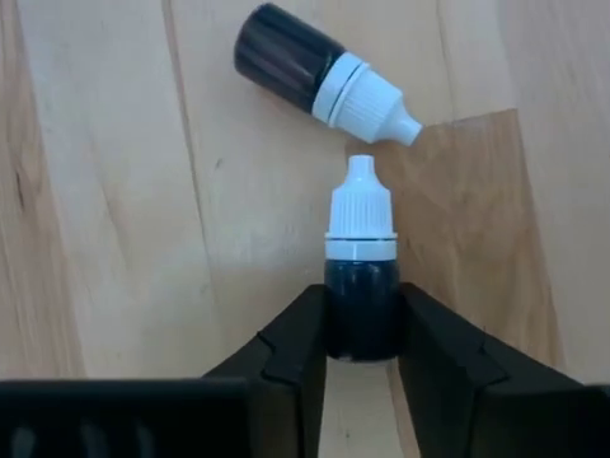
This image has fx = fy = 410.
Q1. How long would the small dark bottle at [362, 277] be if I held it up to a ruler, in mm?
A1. 48

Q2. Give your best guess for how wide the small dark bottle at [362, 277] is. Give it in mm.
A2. 16

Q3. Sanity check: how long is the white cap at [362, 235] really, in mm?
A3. 26

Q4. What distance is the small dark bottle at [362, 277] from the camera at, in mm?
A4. 92

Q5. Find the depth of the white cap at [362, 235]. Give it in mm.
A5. 94

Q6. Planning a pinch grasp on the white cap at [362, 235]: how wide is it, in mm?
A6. 14

